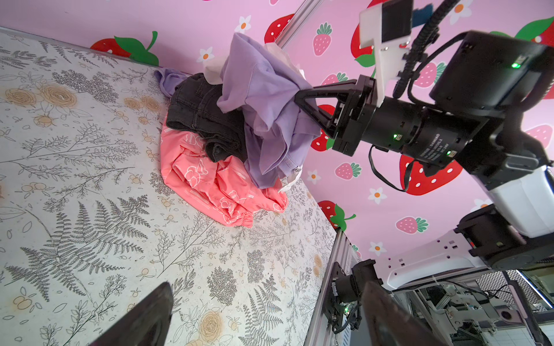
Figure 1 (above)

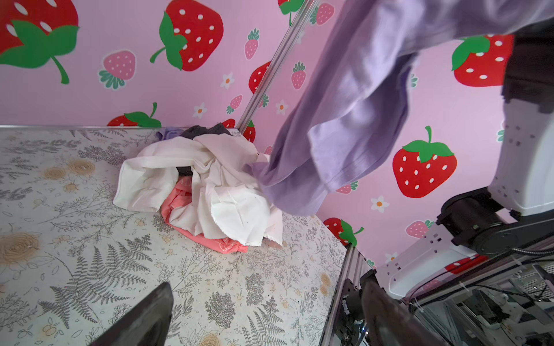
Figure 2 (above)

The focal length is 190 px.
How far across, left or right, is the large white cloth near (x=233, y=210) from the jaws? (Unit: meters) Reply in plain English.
Taken left-right from the claw, the large white cloth near (x=233, y=210) is located 0.064m left.
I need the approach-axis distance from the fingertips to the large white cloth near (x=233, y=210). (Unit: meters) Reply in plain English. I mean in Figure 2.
In the gripper's forward direction, the gap from the tips to the large white cloth near (x=233, y=210) measures 0.249m.
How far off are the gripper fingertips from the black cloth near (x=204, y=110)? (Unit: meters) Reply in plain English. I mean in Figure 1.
From the end effector fingertips to the black cloth near (x=204, y=110) it is 0.373m.
